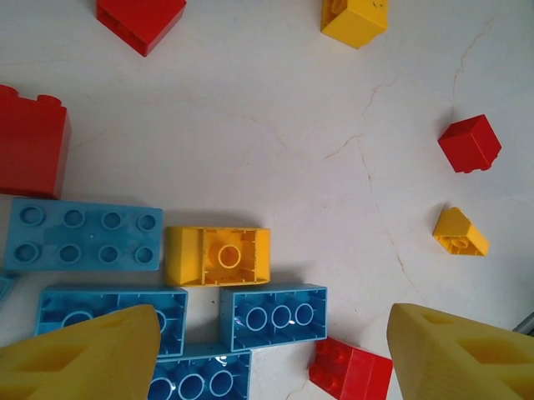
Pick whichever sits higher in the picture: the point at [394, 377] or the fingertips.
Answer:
the fingertips
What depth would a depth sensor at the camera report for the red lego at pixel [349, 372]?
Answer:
7.8 in
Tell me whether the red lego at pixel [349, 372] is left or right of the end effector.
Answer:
right
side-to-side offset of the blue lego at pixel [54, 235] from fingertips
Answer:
left 3.8 in
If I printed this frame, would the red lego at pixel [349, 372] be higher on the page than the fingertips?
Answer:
nope
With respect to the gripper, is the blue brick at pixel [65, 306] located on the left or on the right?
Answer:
left
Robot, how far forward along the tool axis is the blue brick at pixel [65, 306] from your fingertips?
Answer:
1.6 in
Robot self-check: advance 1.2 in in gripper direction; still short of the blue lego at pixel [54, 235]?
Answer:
yep
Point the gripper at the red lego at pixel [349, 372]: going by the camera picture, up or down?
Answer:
down
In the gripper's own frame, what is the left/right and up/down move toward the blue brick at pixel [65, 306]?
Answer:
left 3.6 in / down 1.3 in
